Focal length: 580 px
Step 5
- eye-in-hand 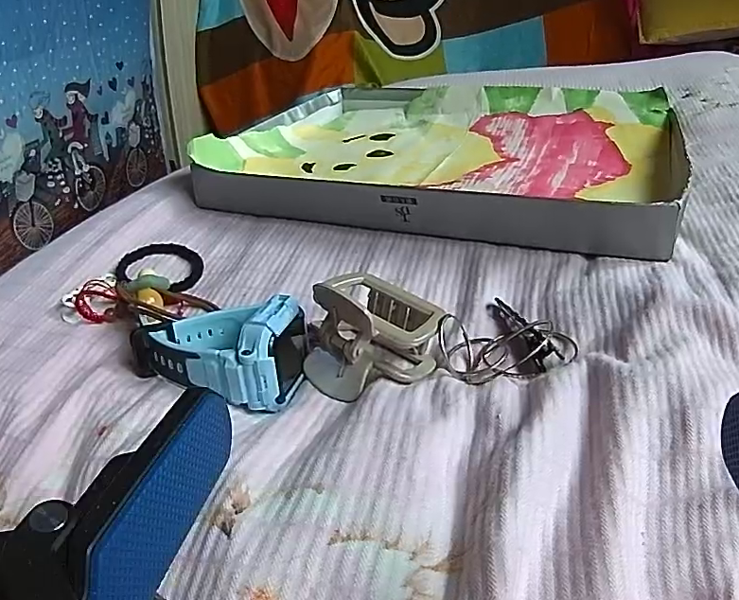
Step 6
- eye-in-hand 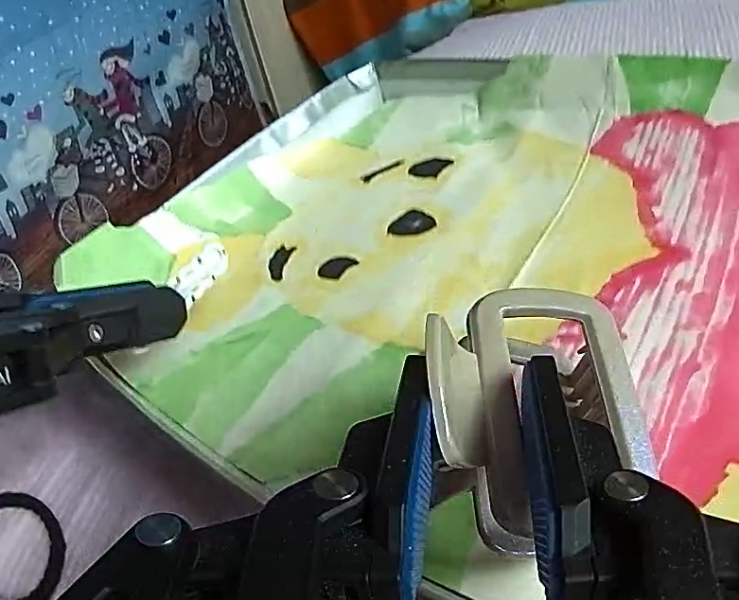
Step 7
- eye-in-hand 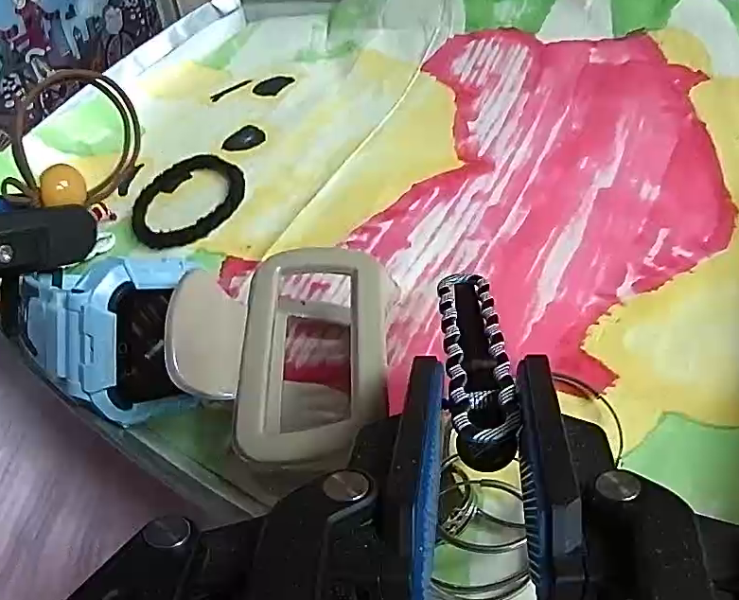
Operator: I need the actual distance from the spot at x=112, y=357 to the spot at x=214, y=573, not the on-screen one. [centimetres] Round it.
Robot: around 8 centimeters
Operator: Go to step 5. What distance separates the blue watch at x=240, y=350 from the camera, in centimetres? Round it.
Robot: around 23 centimeters
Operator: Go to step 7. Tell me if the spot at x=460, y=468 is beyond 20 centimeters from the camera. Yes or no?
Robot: no
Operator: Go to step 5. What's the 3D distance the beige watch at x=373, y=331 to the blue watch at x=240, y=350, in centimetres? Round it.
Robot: around 6 centimeters
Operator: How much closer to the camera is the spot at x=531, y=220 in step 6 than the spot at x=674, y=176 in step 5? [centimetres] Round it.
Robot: 13 centimeters
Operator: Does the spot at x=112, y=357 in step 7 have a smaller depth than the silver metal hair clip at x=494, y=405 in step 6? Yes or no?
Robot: no
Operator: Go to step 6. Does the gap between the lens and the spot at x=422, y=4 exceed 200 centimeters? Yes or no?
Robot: no
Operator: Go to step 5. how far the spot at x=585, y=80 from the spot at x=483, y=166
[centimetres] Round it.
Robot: around 24 centimeters
